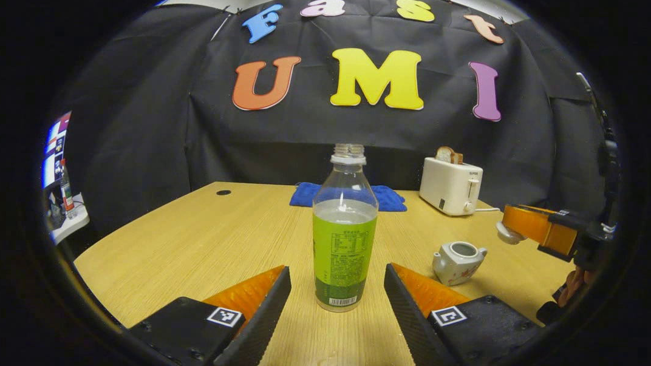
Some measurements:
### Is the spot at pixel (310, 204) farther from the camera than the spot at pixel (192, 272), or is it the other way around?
The spot at pixel (310, 204)

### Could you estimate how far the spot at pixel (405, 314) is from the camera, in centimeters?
7.8 centimetres

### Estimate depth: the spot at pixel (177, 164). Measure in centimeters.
65.2 centimetres

